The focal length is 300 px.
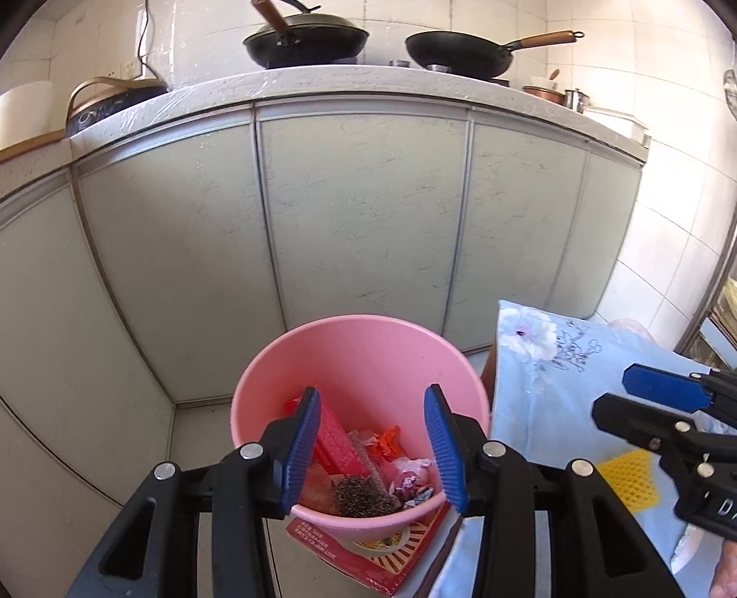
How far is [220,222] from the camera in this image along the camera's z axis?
0.485 meters

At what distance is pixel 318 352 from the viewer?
0.329 metres

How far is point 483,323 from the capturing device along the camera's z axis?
0.818 meters

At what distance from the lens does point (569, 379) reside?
0.856 ft

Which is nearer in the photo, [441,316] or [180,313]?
[180,313]

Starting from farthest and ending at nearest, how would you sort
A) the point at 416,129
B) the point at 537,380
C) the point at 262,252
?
the point at 262,252, the point at 416,129, the point at 537,380

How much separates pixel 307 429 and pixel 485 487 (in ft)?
0.194

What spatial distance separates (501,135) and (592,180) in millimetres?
365

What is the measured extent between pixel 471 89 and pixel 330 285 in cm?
48.3

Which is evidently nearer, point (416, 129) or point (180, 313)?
point (416, 129)

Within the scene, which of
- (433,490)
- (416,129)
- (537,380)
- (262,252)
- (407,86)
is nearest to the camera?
(537,380)

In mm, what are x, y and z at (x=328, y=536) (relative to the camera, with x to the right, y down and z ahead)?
(-56, 313, 309)

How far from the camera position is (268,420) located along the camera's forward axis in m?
0.270

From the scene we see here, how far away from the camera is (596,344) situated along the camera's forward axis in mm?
289

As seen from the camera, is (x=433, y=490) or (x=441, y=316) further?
(x=441, y=316)

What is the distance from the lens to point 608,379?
25.2 centimetres

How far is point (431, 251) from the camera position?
0.637 meters

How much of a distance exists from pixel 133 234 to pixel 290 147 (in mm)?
336

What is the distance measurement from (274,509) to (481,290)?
0.755 m

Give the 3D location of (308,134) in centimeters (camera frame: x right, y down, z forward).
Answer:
(-10.0, -27.5, 44.5)

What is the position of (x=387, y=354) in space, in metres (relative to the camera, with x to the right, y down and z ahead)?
(0.021, 0.062, 0.339)

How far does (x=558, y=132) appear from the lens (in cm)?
52.9

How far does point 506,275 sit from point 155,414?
964mm
